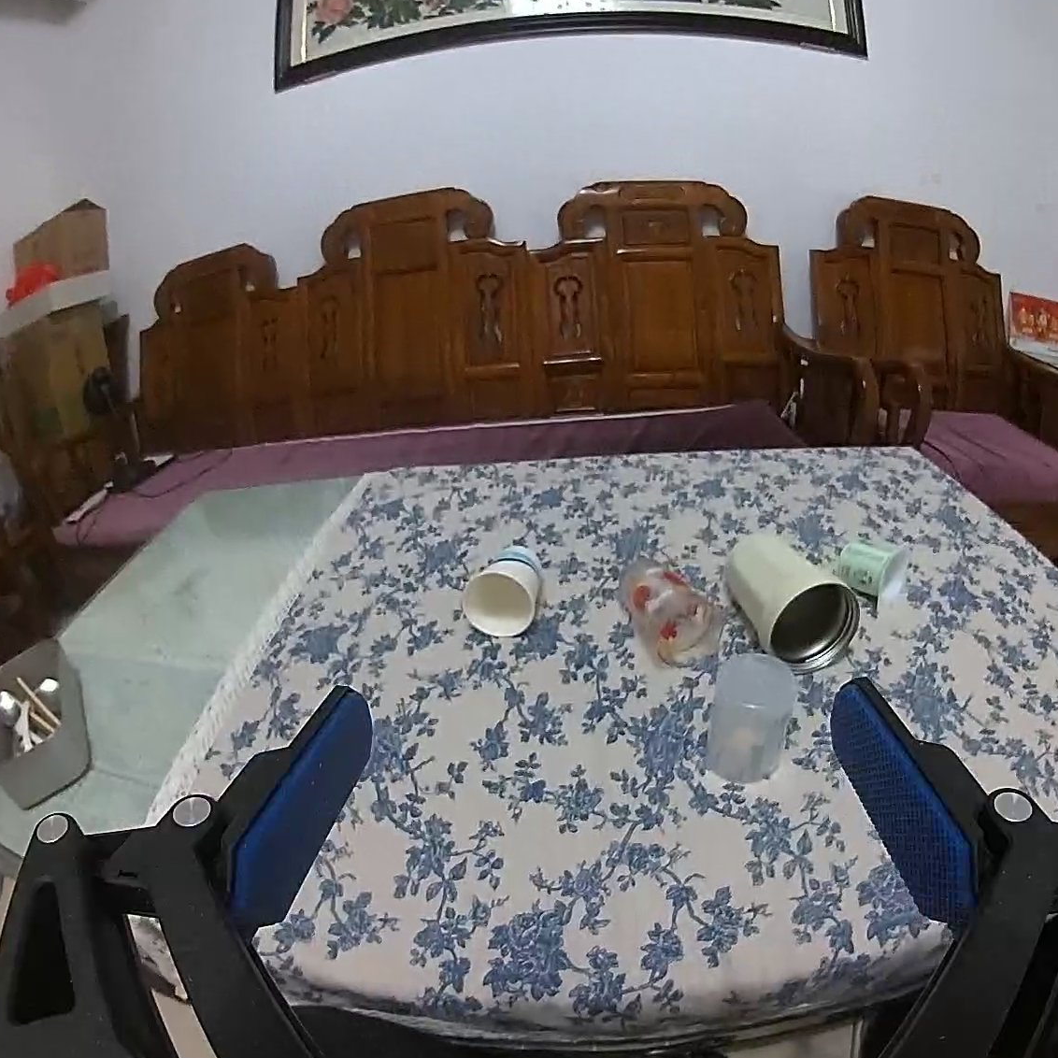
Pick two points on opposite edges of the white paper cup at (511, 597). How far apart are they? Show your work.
Physical size ≈ 6.7 cm
Edges: (483, 569), (533, 620)
Size in the image = sqrt((533 - 483)^2 + (620 - 569)^2) = 71 px
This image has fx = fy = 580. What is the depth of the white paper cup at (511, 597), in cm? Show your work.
Depth = focal length * physical size / size in the image = 580 * 6.7 / 71 = 54.7 cm
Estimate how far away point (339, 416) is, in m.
1.552
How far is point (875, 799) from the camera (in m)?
0.090
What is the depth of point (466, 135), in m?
1.326
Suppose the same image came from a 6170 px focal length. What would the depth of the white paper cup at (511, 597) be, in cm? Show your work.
Depth = focal length * physical size / size in the image = 6170 * 6.7 / 71 = 582.2 cm
